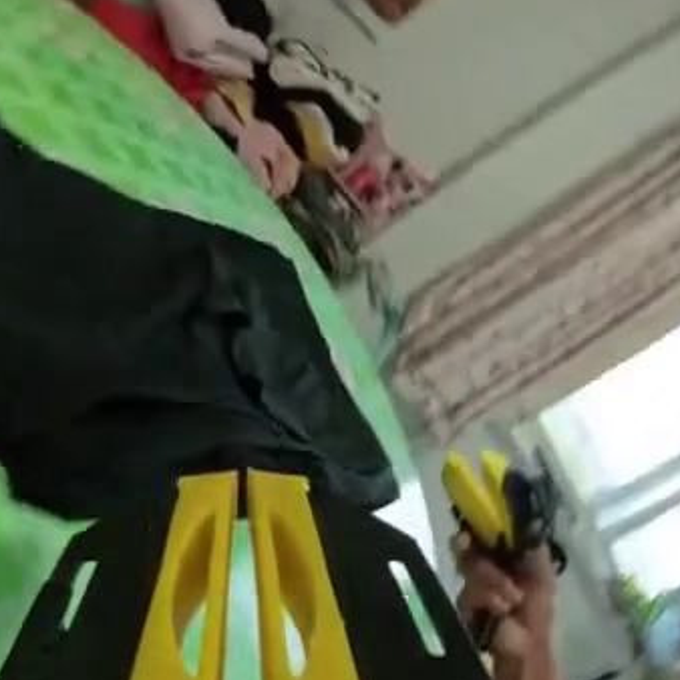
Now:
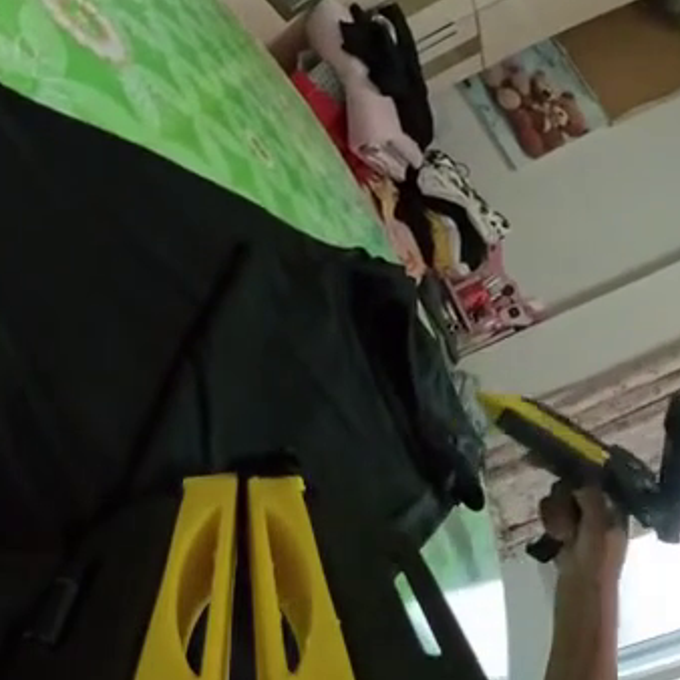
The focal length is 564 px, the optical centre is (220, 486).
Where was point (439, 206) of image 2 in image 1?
[300, 95]
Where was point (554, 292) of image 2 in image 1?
[446, 157]
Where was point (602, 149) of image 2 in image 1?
[466, 0]
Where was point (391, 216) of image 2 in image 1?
[250, 117]
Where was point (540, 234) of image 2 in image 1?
[417, 99]
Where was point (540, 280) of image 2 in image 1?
[428, 148]
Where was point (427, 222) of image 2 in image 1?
[291, 114]
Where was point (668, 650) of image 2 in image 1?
[645, 491]
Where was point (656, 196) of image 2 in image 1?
[533, 36]
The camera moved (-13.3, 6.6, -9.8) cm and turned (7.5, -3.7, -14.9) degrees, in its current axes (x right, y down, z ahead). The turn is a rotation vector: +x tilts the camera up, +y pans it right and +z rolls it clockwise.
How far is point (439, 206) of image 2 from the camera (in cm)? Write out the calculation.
In image 1: (300, 95)
Lens distortion: too large to triangulate
Depth by eye ≈ 198.3 cm
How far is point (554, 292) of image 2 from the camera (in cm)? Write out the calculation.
In image 1: (446, 157)
Lens distortion: too large to triangulate
Depth by eye ≈ 230.6 cm
